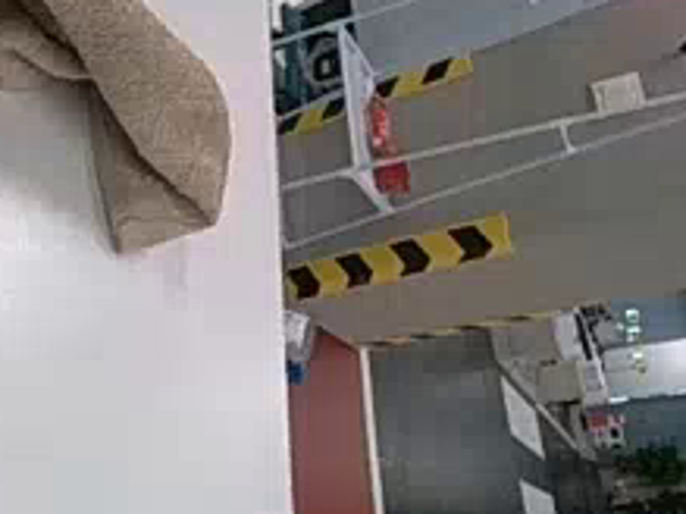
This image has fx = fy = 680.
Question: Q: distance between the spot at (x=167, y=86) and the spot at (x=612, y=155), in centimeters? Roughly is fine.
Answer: Roughly 198 centimeters.

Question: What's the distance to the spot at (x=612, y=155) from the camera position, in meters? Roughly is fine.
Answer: Roughly 2.08 meters.

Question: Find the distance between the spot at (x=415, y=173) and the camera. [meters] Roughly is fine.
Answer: Roughly 2.30 meters.

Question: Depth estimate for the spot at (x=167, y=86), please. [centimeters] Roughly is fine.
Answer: Roughly 29 centimeters.

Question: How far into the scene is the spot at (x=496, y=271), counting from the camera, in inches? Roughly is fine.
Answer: Roughly 92 inches.

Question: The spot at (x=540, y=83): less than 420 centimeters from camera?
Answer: Yes.

